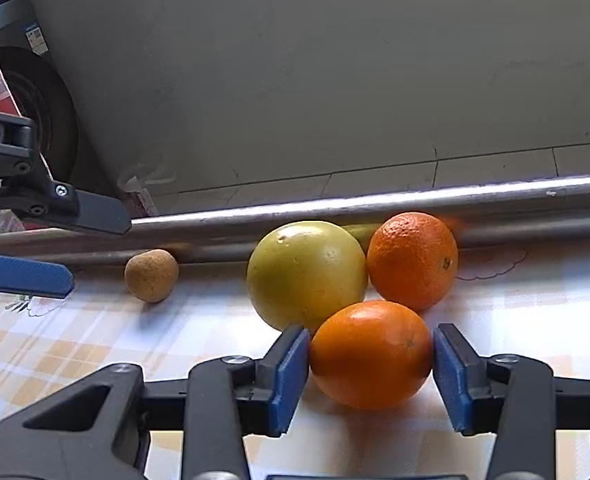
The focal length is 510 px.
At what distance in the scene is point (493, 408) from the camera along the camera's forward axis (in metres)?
0.095

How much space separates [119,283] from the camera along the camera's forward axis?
0.301 meters

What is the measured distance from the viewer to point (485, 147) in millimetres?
1210

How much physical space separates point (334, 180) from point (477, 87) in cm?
45.0

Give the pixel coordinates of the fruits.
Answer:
(412,260)

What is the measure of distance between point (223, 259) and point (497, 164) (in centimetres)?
105.4

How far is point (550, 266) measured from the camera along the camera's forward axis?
0.191m

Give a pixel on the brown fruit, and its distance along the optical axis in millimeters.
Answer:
(151,274), 261 millimeters

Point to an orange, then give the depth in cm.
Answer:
[371,354], 13.2 cm

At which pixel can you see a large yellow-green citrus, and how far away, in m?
(308, 271), 0.187 m

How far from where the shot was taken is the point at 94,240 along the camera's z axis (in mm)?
313

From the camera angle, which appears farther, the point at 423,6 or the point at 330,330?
the point at 423,6

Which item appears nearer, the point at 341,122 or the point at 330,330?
the point at 330,330

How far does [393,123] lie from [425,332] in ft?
3.892

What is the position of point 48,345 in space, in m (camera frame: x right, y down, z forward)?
(-0.143, 0.061, 0.271)

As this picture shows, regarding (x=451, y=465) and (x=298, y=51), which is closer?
(x=451, y=465)

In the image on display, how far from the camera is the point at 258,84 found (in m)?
1.317

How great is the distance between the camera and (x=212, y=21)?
4.089ft

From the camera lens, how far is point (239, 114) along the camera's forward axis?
54.71 inches

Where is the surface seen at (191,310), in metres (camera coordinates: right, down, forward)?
(-0.052, 0.035, 0.254)

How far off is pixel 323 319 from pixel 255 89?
1.223m
